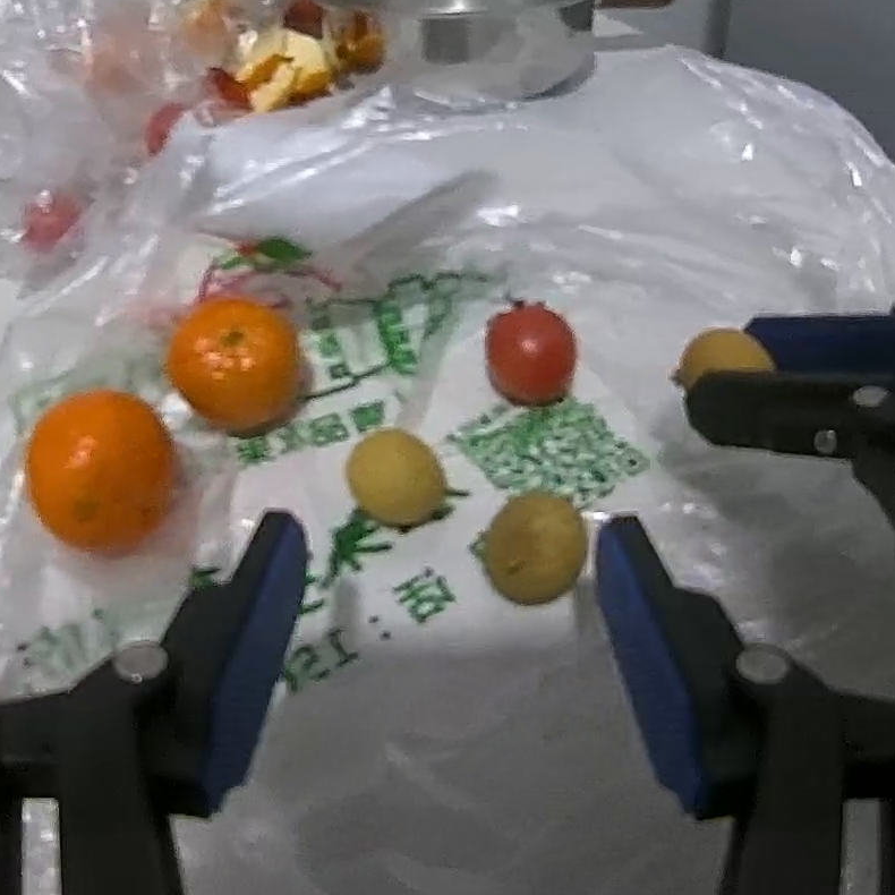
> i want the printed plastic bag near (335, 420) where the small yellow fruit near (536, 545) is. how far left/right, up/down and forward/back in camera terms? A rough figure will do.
55 mm to the right; 24 mm down; 55 mm back
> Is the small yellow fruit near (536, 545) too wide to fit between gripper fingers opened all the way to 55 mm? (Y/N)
N
